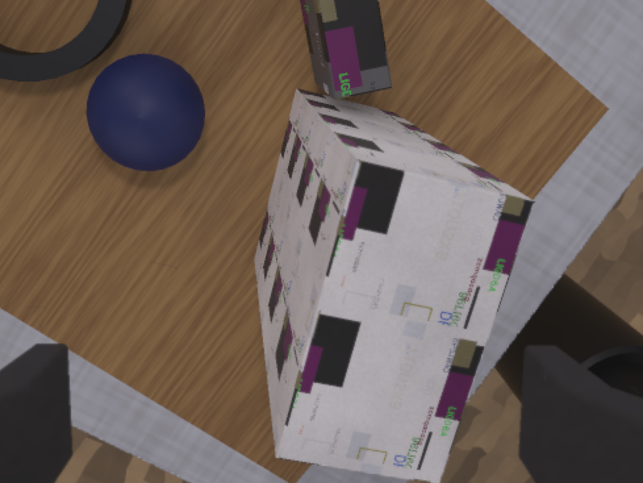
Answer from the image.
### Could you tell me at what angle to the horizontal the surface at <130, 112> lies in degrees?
11

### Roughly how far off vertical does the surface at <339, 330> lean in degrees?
90

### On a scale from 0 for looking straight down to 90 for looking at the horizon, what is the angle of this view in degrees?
18

